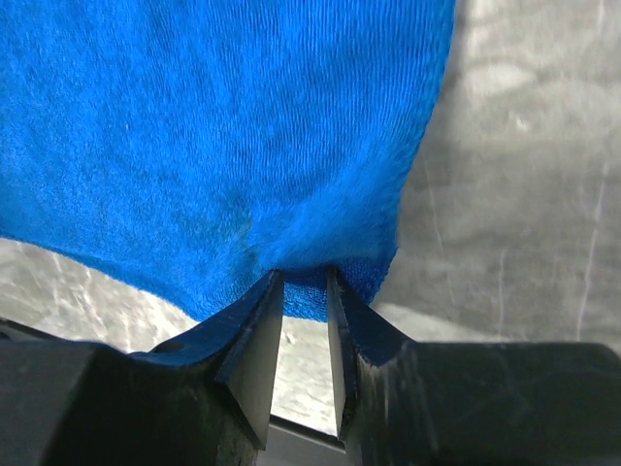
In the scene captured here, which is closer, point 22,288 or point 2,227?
point 2,227

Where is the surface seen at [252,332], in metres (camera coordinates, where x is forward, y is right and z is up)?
(0.090, -0.015, -0.024)

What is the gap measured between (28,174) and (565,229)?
0.218m

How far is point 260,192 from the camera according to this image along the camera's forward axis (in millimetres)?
135

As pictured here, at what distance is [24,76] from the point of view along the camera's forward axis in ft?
0.477

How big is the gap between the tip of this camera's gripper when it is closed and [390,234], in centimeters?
4.1

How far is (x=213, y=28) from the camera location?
0.361 feet

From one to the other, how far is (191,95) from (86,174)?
73mm

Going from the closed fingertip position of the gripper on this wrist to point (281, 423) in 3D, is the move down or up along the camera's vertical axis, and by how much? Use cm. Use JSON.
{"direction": "down", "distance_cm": 9.9}

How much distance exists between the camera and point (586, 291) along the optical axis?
113mm

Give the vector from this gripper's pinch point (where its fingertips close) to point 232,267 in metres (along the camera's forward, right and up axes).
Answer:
(0.010, -0.030, 0.003)

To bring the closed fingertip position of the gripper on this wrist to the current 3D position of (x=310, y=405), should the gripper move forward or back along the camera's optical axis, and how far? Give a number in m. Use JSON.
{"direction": "forward", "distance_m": 0.059}

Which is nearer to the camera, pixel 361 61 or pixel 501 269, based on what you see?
pixel 361 61

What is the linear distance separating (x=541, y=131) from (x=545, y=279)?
1.83 inches

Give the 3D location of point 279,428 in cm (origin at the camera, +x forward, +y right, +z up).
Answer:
(23.4, -2.3, -12.2)

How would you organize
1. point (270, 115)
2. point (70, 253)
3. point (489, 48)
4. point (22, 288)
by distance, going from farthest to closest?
point (22, 288), point (70, 253), point (270, 115), point (489, 48)

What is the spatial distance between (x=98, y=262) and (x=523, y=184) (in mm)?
195

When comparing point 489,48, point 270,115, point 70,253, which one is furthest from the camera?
point 70,253

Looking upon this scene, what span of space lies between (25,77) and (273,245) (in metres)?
0.115

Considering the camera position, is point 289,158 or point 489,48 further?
point 289,158

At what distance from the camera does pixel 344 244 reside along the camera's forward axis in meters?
0.131

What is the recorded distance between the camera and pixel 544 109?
0.307ft

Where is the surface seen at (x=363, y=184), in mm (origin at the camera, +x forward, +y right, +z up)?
(118, 14, 14)

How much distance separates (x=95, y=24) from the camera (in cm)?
12.4

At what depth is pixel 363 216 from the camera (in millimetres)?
123

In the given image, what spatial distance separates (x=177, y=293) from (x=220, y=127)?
0.095 meters

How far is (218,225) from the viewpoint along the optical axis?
0.497 ft
